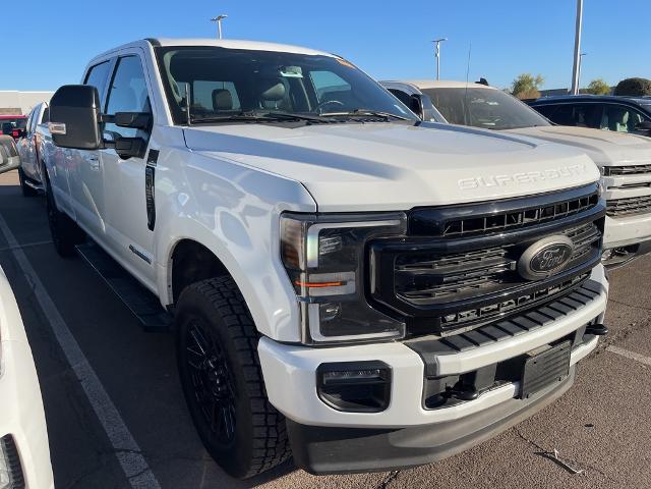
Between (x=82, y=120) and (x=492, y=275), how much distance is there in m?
2.32

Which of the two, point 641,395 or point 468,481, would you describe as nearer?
point 468,481

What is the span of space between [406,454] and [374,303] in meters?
0.58

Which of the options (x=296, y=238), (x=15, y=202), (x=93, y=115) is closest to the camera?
(x=296, y=238)

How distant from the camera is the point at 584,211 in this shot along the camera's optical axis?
2465 millimetres

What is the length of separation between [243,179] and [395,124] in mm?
1406

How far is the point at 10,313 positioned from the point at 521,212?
1882 mm

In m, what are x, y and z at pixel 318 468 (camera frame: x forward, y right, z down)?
(2.01, -0.02, 0.81)

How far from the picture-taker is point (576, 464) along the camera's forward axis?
2.67 metres

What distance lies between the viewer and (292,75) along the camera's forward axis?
12.1ft

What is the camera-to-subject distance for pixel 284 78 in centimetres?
361

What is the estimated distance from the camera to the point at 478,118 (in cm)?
663

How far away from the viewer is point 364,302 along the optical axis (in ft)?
6.36

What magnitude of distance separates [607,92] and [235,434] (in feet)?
144

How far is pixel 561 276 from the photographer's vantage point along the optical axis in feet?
7.59

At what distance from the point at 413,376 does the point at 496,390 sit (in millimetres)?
416

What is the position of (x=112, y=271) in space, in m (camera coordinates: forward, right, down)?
(4.15, -1.59, 0.20)

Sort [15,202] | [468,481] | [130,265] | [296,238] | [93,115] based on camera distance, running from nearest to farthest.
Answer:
[296,238] < [468,481] < [93,115] < [130,265] < [15,202]

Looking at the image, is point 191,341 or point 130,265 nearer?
point 191,341

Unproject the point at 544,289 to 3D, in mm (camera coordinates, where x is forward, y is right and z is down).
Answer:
(2271, 898, 185)

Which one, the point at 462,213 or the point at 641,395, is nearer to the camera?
the point at 462,213

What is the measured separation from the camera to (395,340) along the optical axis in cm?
199

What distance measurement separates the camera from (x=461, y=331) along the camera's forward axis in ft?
6.84
